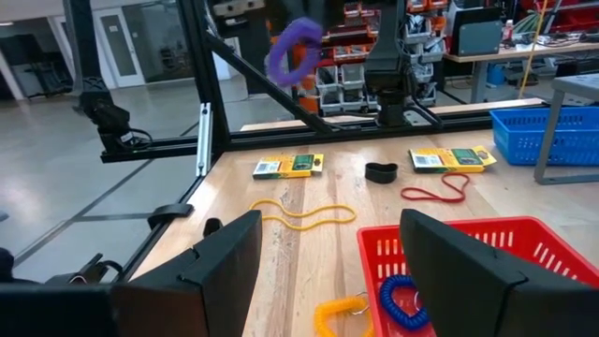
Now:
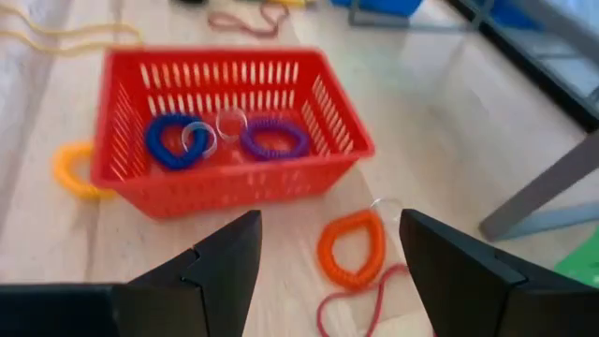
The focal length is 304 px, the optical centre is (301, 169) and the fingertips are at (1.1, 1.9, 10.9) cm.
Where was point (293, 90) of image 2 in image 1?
[509, 252]
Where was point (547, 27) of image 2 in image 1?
out of view
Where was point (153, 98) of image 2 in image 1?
[381, 264]
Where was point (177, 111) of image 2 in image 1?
[400, 274]
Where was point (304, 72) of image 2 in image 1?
[520, 237]
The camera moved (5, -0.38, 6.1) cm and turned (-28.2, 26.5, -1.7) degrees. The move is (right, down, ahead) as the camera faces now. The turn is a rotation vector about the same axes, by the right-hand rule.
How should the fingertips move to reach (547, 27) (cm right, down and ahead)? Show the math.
Match in image 1: out of view, so can't triangulate
Depth ≈ 17.0 cm
Right of the camera ≈ 14.0 cm
Down from the camera ≈ -8.1 cm
From the fingertips = (right, down, depth) - fingertips = (14.0, -8.1, 17.0) - (1.1, 1.9, 10.9) = (12.9, -10.0, 6.1) cm
Is that point where the fingertips would close? no
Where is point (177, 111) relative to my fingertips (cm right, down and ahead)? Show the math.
Match in image 1: (400, 274)
Lens distortion: small
Corrected for the turn = (400, 274) rotated by (28.2, -26.5, 1.7) degrees = (251, 117)
Disparity in x = 251 - 177 = 74 px
Pixels from centre = 251 - 301 = -50 px
Depth = (focal length * move right - pixels from centre * move ahead) / disparity = (304 * 5 - (-50) * 6.1) / 74 = (1520 - (-305)) / 74 = 1825 / 74 = 24.7 cm
Right of the camera = (x - centre x) * depth / focal length = (177 - 301) * 24.7 / 304 = -10.1 cm
Down from the camera = (y - centre y) * depth / focal length = (111 - 169) * 24.7 / 304 = -4.7 cm
From the fingertips = (right, down, depth) - fingertips = (-10.1, -4.7, 24.7) - (1.1, 1.9, 10.9) = (-11.2, -6.6, 13.8) cm
Is that point where the fingertips would close? no
